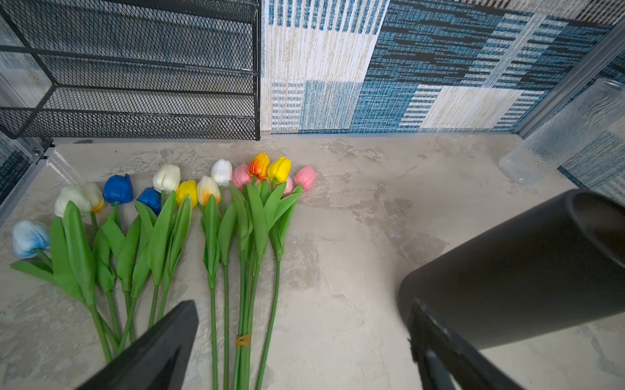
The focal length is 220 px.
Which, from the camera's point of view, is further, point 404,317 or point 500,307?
point 404,317

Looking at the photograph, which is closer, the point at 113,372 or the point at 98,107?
the point at 113,372

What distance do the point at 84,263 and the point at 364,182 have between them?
0.432m

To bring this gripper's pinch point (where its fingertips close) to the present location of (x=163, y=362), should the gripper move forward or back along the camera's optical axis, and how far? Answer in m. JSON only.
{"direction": "back", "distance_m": 0.024}

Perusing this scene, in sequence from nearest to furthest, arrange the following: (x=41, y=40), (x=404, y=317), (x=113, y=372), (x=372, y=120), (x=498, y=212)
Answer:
(x=113, y=372) → (x=404, y=317) → (x=41, y=40) → (x=498, y=212) → (x=372, y=120)

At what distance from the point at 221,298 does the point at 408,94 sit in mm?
554

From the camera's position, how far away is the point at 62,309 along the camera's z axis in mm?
254

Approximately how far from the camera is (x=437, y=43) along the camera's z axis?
44.9 centimetres

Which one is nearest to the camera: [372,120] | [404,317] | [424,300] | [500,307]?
[500,307]

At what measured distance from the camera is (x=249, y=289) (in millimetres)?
262

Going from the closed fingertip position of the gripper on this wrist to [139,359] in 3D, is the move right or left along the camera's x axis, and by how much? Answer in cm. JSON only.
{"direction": "left", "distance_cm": 4.5}

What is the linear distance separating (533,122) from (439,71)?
0.402m

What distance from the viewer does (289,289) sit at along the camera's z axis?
0.298 metres

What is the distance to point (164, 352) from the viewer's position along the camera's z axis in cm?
7.1

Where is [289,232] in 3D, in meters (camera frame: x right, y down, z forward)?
(-0.018, 0.066, 0.349)

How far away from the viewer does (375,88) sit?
495 millimetres

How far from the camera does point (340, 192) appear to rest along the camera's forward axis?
1.360ft

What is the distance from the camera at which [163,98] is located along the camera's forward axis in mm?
402

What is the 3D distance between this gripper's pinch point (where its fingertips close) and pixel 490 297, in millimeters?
191

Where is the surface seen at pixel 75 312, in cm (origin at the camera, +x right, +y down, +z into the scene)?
(-26.1, 13.5, 25.3)

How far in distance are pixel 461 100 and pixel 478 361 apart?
67.5 cm

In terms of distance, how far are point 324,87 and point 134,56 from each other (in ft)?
1.121

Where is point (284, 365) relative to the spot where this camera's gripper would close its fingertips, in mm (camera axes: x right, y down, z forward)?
(-17, 138, 154)

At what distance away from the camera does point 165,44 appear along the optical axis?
356 mm

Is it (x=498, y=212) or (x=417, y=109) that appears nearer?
(x=498, y=212)

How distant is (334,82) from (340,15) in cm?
11.1

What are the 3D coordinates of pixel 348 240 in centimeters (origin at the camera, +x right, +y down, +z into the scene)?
(7.8, 7.9, 35.6)
